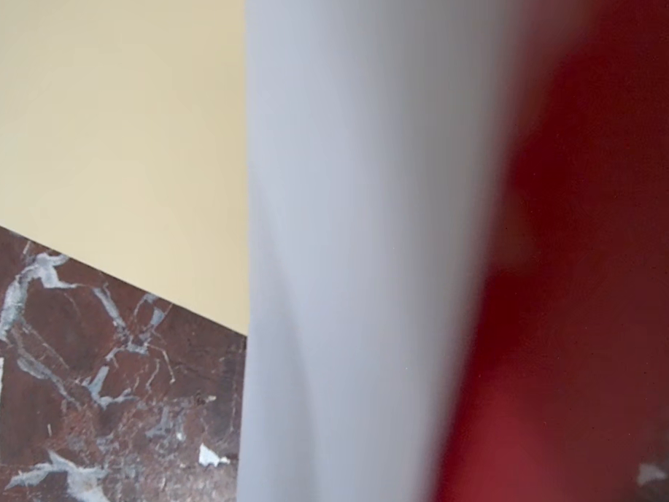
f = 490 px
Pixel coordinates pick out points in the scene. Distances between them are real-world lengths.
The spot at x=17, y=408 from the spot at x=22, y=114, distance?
Best guess: 8.6 cm.
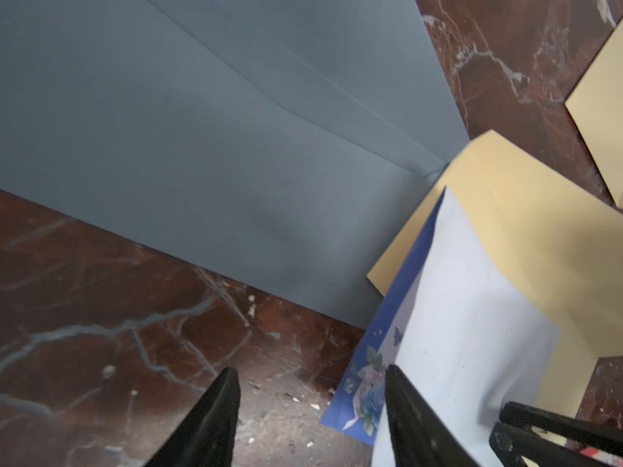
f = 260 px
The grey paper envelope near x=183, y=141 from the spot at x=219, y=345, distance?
Best guess: 8.7 cm.
